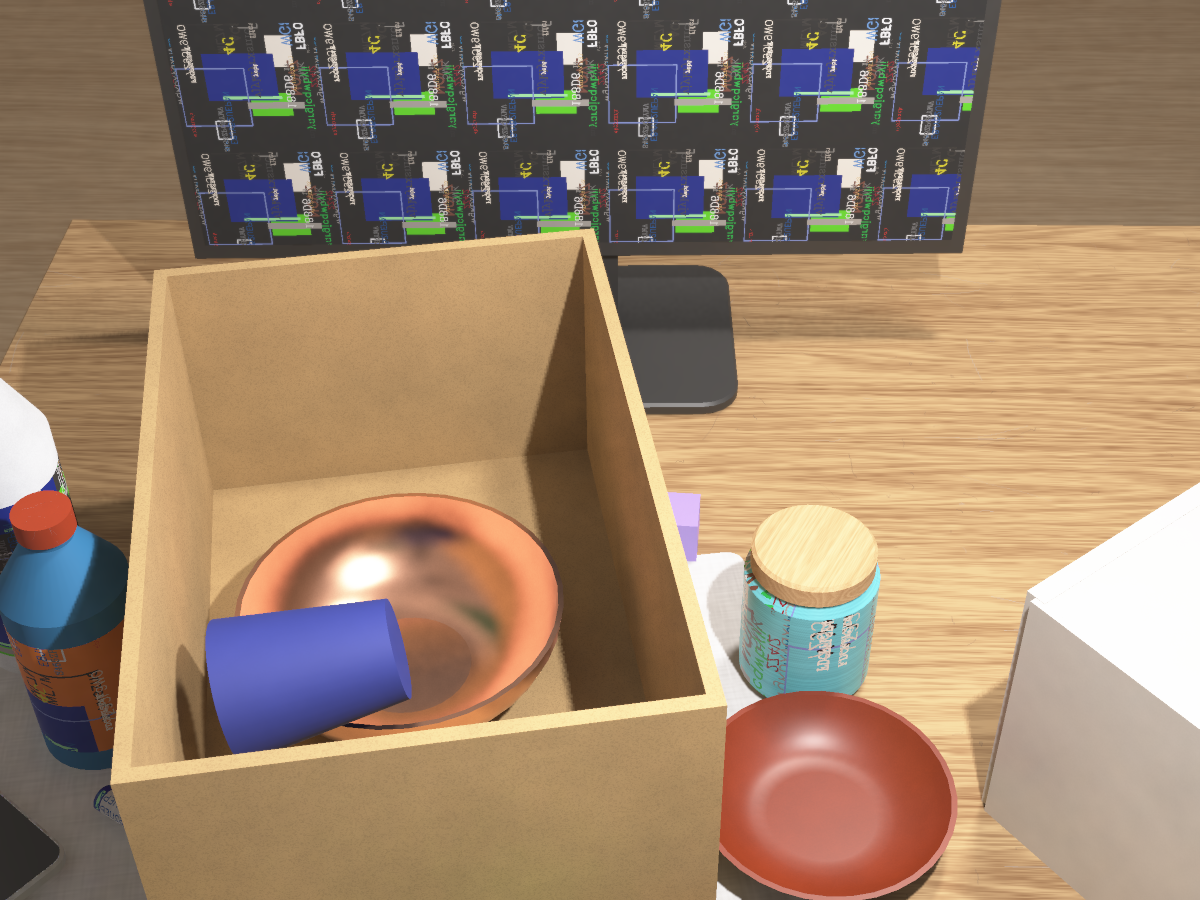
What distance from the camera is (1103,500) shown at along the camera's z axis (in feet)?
3.497

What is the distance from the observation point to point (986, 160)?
2877 millimetres

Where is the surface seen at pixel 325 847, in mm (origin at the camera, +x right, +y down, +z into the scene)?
(-121, 176, 736)

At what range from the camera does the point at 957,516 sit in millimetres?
1056

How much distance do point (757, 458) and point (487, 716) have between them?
310 millimetres

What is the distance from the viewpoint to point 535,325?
1032 mm

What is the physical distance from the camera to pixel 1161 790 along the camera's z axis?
75.7 centimetres

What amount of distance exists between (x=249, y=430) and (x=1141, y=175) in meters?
2.167

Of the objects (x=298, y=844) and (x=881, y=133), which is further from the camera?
(x=881, y=133)

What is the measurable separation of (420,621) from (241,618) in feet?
0.552

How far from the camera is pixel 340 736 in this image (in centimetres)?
86.4

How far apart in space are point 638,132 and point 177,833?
1.850 feet

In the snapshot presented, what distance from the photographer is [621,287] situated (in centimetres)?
123.5

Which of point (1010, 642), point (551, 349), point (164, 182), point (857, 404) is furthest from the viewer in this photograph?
point (164, 182)

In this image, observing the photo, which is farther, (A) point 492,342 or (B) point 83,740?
(A) point 492,342

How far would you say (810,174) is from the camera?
1.105m

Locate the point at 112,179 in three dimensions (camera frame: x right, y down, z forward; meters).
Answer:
(-0.838, -0.465, 2.863)
